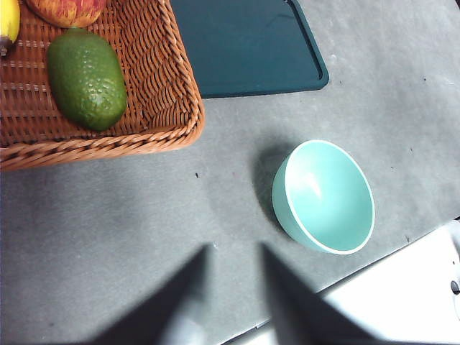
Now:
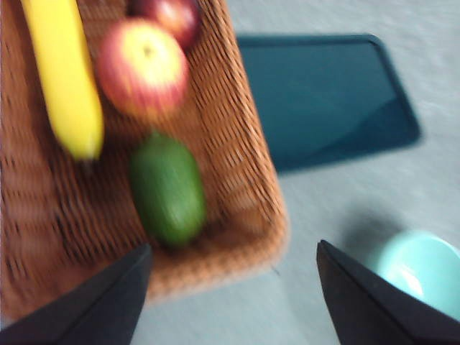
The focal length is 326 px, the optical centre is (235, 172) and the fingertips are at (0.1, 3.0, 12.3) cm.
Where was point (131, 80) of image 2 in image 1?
out of view
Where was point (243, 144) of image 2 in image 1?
[163, 49]
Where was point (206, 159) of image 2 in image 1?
[128, 70]
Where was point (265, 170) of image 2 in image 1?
[185, 70]
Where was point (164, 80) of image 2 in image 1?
out of view
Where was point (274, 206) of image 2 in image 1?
[192, 99]
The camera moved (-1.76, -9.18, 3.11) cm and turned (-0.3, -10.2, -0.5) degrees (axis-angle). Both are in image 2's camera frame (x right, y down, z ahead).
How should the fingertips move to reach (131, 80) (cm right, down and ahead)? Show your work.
Match in image 1: out of view, so can't triangulate
Depth by eye ≈ 24.0 cm
Right of the camera = (x − centre x) × depth / focal length = (131 − 235) × 24.0 / 326 = -7.7 cm
Down from the camera = (y − centre y) × depth / focal length = (80 − 172) × 24.0 / 326 = -6.8 cm
From the fingertips = (right, down, depth) − fingertips = (-7.7, -6.8, 24.0) − (0.1, 3.0, 12.3) = (-7.8, -9.8, 11.7) cm
Between the fingers? no
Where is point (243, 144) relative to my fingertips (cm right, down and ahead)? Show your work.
Match in image 1: (163, 49)
Lens distortion: small
With the camera's turn undone = (163, 49) rotated by (0.3, 10.2, 0.5) degrees = (223, 49)
Parallax in y = 49 − 144 = -95 px
Pixels from centre = 49 − 172 = -123 px
Depth = (focal length × move down − pixels from centre × move ahead) / parallax = (326 × (-9.18) − (-123) × 3.11) / (-95) = (-2992.68 − (-382.53)) / (-95) = -2610.15 / (-95) = 27.5 cm
Right of the camera = (x − centre x) × depth / focal length = (243 − 235) × 27.5 / 326 = 0.7 cm
Down from the camera = (y − centre y) × depth / focal length = (144 − 172) × 27.5 / 326 = -2.4 cm
From the fingertips = (right, down, depth) − fingertips = (0.7, -2.4, 27.5) − (0.1, 3.0, 12.3) = (0.6, -5.4, 15.2) cm
Between the fingers? no
